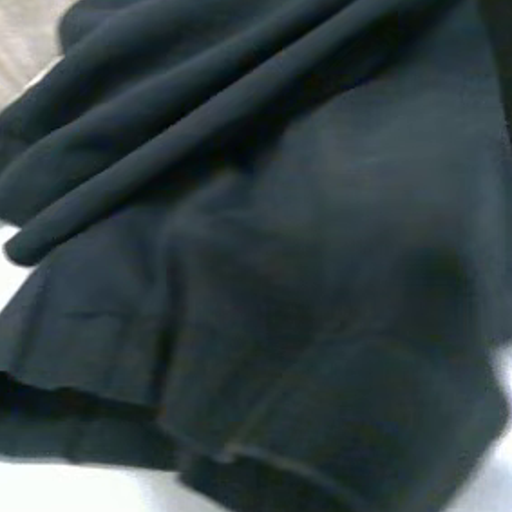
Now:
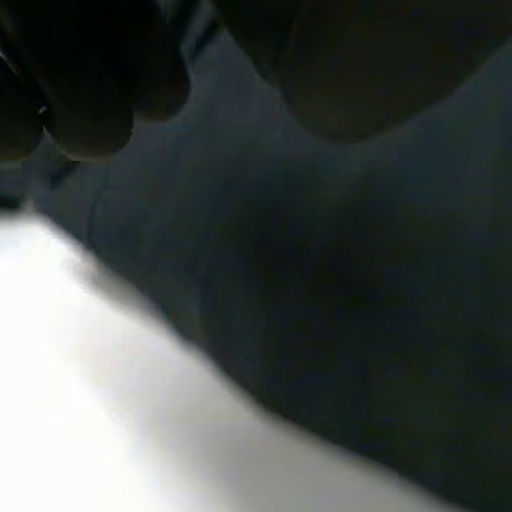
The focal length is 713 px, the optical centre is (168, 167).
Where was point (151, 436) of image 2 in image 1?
out of view
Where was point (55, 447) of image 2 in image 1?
out of view
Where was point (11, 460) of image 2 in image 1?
out of view
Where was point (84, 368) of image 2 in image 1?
out of view
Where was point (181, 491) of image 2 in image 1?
out of view
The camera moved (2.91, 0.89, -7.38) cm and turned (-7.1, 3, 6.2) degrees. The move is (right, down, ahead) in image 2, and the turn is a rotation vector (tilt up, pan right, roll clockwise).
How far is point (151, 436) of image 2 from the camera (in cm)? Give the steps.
In image 1: out of view, so can't triangulate
Depth ≈ 26.1 cm
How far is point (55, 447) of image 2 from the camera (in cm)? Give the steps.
In image 1: out of view, so can't triangulate
Depth ≈ 28.1 cm
